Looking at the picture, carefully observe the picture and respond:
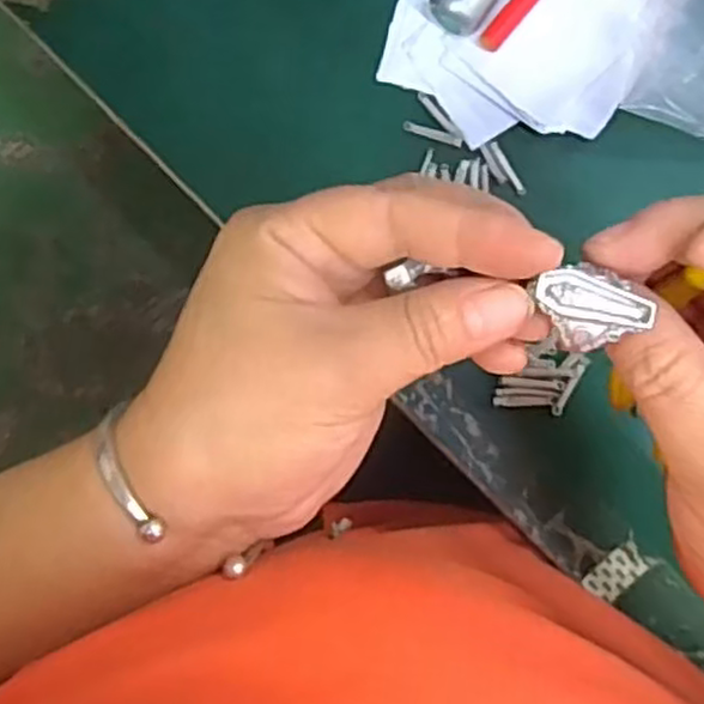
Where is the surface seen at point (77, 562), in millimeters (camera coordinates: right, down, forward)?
(-70, 52, 214)

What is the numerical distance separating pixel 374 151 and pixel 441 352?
146 mm

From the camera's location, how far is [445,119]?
0.321 metres

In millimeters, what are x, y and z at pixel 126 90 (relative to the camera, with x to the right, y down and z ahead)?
(-93, -109, 324)

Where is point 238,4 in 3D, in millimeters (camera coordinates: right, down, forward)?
(-47, -145, 324)

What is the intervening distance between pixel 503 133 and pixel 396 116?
4.2 cm

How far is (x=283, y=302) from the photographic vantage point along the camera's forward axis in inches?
7.87

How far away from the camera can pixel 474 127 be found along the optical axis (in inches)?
12.57

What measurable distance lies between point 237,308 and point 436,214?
0.177 feet

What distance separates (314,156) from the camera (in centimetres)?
32.9

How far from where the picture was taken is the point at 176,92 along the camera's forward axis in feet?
1.070

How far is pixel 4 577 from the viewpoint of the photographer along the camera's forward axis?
221 mm

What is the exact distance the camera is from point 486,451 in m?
0.330

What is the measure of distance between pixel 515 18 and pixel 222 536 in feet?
0.727

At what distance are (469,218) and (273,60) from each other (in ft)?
0.545

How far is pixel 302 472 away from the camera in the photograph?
8.03 inches

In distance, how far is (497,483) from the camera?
330mm
